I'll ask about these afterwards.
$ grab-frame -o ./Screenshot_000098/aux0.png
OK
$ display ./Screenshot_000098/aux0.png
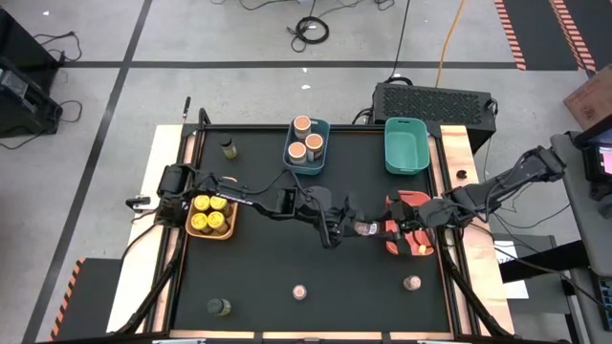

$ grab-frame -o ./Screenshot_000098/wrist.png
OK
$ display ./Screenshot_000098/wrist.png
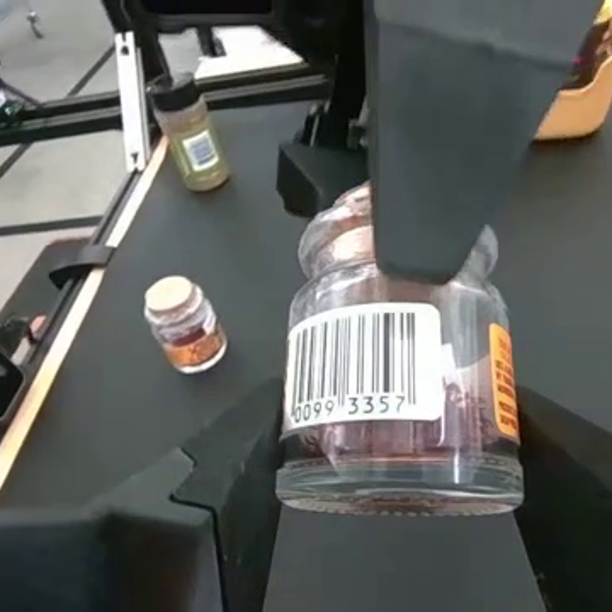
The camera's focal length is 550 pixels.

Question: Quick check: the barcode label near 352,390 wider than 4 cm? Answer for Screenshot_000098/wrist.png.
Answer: No

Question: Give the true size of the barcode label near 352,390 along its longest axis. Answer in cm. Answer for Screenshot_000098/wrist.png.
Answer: Approximately 2.6 cm

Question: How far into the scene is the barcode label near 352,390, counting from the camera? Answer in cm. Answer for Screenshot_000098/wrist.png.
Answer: Approximately 8.2 cm

